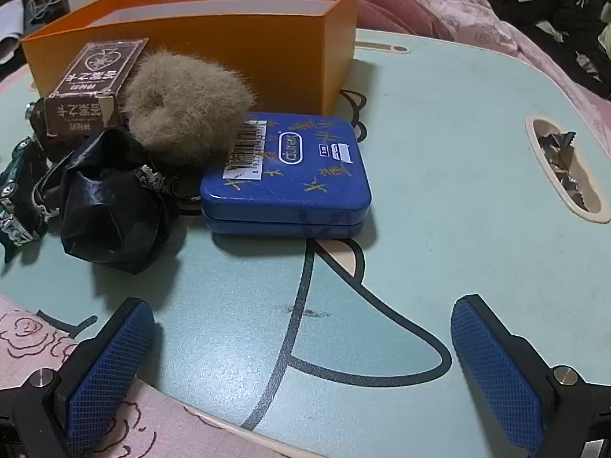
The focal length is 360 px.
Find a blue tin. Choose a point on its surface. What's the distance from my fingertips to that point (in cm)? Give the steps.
Where the fingertips would meet: at (304, 295), depth ≈ 12.9 cm
Blue tin: at (290, 175), depth ≈ 13.7 cm
Forward = object depth − fingertip depth = 13.7 − 12.9 = 0.8 cm
Right of the fingertips ≈ -0.5 cm
Down from the fingertips ≈ -4.5 cm
Distance = √(forward² + right² + down²) = √(0.8² + (-0.5)² + (-4.5)²) = 4.6 cm
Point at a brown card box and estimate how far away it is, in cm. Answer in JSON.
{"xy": [93, 88], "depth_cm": 13.7}
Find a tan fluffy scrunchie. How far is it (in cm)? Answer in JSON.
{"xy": [183, 109], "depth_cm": 12.7}
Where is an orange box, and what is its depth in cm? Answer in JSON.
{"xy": [209, 36], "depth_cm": 16.3}
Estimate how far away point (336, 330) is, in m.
0.112
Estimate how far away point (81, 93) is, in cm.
13.5
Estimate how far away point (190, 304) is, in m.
0.120
